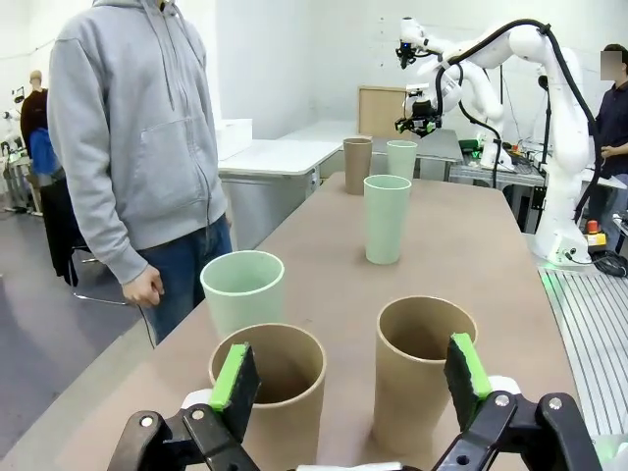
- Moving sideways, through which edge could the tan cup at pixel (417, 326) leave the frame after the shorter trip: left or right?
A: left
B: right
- B: right
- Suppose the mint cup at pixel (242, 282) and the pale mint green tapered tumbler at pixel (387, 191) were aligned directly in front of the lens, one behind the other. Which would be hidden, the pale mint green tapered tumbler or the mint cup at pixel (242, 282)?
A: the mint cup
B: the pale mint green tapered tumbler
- B: the pale mint green tapered tumbler
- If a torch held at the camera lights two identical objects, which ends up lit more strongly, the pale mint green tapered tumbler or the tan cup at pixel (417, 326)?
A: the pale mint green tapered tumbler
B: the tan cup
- B: the tan cup
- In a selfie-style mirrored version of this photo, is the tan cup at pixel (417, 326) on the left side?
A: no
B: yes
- B: yes
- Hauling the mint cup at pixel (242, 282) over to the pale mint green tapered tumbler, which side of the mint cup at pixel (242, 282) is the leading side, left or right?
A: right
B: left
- A: right
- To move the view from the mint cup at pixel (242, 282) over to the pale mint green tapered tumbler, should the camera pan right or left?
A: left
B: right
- B: right
